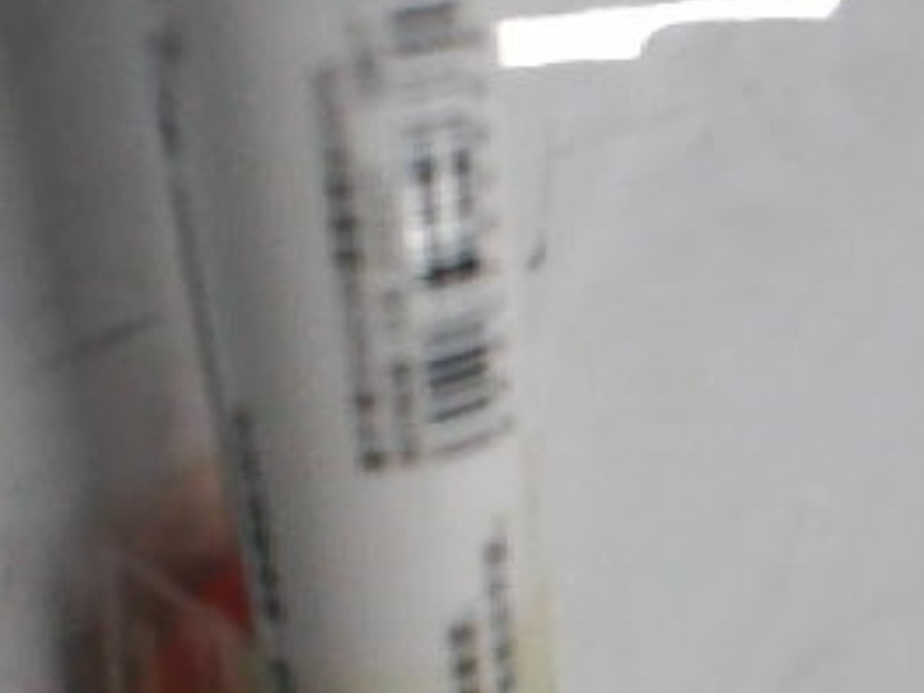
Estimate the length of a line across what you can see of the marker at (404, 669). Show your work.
Physical size ≈ 1.5 cm
Endpoints: (263, 683), (549, 655)
Size in the image = √((549 - 263)² + (683 - 655)²) = 287 px
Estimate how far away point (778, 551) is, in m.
0.138
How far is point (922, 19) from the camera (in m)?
0.124
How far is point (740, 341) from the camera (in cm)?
12.6
